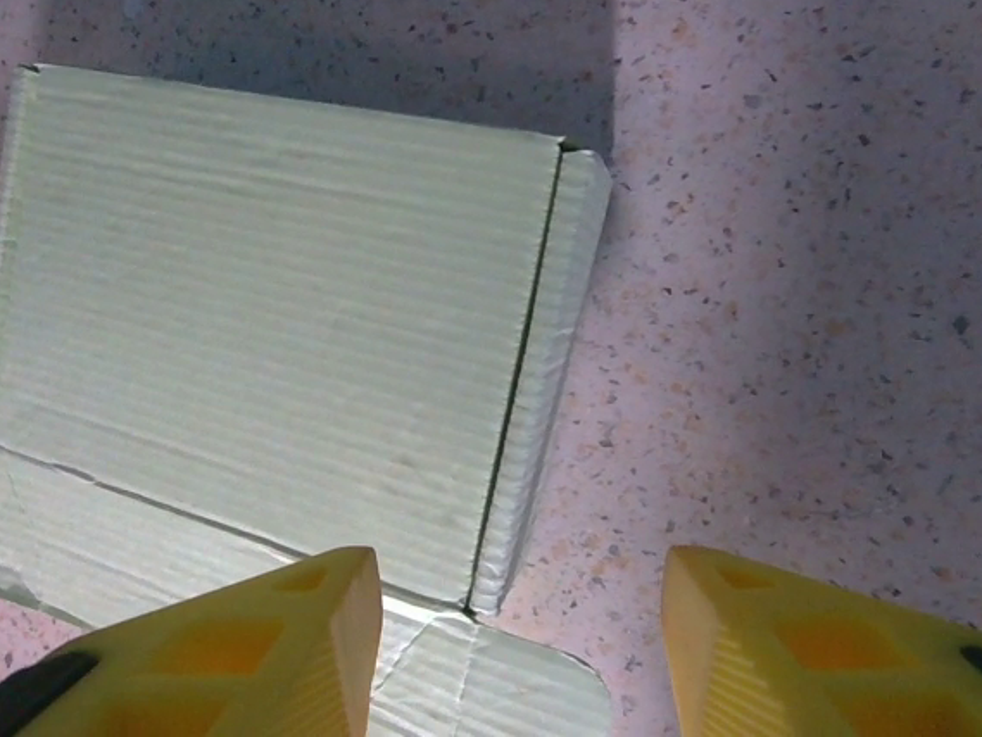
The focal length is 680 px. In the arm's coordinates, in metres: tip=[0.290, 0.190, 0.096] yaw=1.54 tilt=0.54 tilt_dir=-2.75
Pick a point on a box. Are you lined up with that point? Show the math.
Box: at (278, 321)
Where the gripper would land: (598, 471)
Error right in the picture ≈ -0.067 m
Error up in the picture ≈ 0.039 m
Picture right, in the arm's axes = (cos(yaw), sin(yaw)) = (cos(1.54), sin(1.54)) = (0.031, 1.000)
Picture up, in the arm's axes = (-sin(yaw), cos(yaw)) = (-1.000, 0.031)
Move = error right × picture right + error up × picture up = -0.067 × (0.031, 1.000) + 0.039 × (-1.000, 0.031) = (-0.041, -0.066) m
Target = tip + move = (0.290, 0.190) + (-0.041, -0.066) = (0.249, 0.124) m
Length of the move = √((-0.041)² + (-0.066)²) = 0.078 m
Lined up (within 0.02 m)? 0.078 ≥ 0.02, so no
